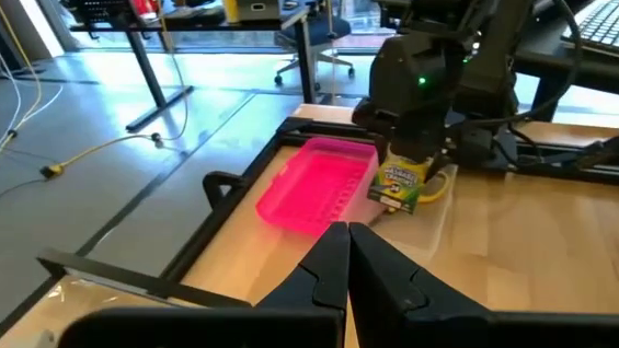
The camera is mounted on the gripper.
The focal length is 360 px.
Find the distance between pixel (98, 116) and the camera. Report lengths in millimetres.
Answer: 3025mm
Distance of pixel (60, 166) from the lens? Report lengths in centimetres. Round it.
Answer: 240cm
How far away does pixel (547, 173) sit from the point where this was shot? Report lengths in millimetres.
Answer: 560mm
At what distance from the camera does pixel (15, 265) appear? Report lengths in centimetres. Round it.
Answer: 174cm
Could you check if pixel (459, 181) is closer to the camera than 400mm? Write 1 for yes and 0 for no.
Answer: 0
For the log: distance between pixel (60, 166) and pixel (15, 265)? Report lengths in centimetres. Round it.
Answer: 86cm
